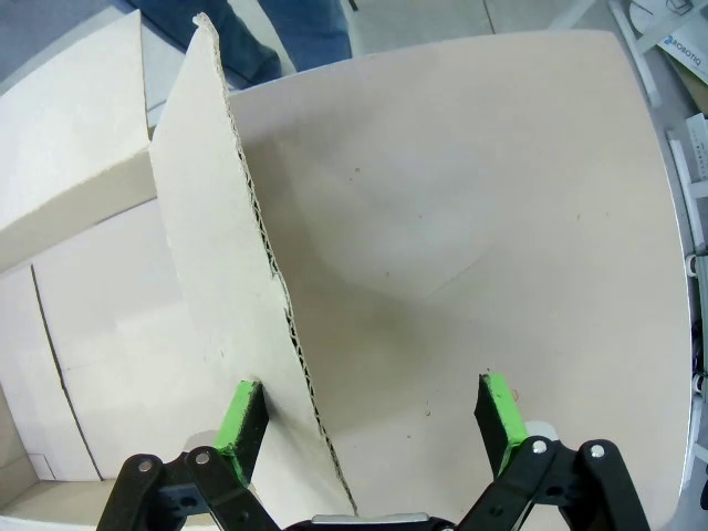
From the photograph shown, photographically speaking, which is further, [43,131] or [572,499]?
[43,131]

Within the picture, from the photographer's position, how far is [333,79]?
307mm

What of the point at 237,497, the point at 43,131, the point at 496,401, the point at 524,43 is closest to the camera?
the point at 237,497

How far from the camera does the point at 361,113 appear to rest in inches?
12.09

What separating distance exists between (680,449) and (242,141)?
0.56 meters

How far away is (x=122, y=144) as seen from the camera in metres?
0.21

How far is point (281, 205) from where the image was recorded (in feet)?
1.02

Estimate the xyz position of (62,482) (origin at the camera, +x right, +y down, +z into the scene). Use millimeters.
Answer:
(-332, 237, 322)

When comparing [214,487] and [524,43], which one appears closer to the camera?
[214,487]

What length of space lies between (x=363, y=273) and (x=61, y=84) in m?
0.29

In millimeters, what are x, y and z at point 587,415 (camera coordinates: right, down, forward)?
(217, 131, 312)

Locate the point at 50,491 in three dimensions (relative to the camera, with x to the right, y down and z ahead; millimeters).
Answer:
(-334, 239, 299)

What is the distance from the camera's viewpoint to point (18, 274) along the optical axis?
31.3 centimetres

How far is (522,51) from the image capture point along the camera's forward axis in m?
0.30

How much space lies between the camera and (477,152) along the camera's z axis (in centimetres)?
30.6

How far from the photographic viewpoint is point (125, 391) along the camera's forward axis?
0.31 metres

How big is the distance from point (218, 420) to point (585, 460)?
29.7 cm

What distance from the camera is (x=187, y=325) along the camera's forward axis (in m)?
0.31

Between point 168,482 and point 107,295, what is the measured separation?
0.925 ft

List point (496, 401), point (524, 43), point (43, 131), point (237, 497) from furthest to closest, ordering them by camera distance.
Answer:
point (524, 43)
point (43, 131)
point (496, 401)
point (237, 497)

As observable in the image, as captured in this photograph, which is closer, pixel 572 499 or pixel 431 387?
pixel 572 499

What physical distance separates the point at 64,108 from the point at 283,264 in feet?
0.70

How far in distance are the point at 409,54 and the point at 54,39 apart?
5.906ft
